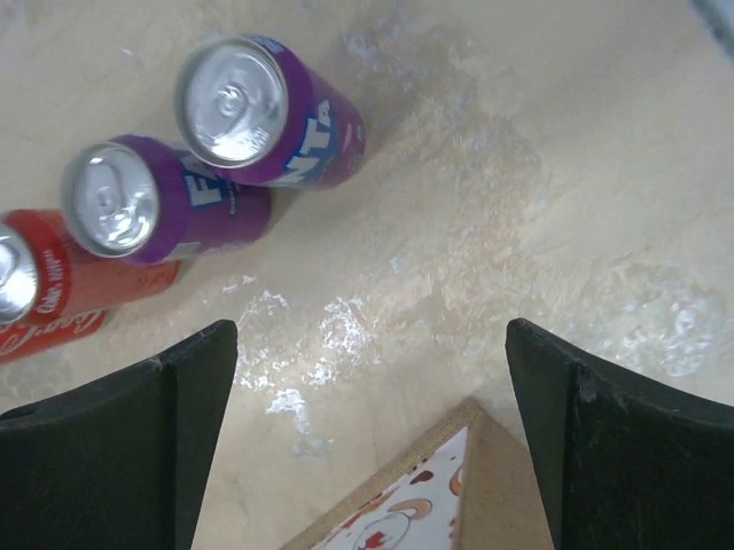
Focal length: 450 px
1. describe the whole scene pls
Looking down at a worn beige surface with whitish scuff marks, with two dark gripper fingers reaching in from the bottom corners. On the left there's a row of soda cans, two purple Fanta and red Coca-Cola at the edge of the frame. At the bottom, between the fingers, is part of a brown cardboard box with a white printed panel.
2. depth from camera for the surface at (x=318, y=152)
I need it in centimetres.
Approximately 21.7 cm.
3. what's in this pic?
A gripper's view of purple and red soda cans and part of a cardboard box on a scuffed beige surface.
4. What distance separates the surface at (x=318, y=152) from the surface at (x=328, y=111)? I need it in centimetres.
~2.0 cm
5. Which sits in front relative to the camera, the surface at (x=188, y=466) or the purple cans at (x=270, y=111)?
That's the surface at (x=188, y=466).
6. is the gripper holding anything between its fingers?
No, nothing is gripped.
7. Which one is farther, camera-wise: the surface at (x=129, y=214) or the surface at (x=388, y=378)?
The surface at (x=388, y=378) is the farther one.
